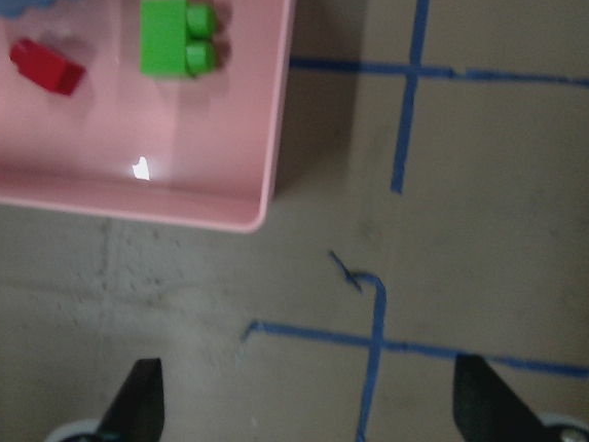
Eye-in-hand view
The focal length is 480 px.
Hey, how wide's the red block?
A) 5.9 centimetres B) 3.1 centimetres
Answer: B
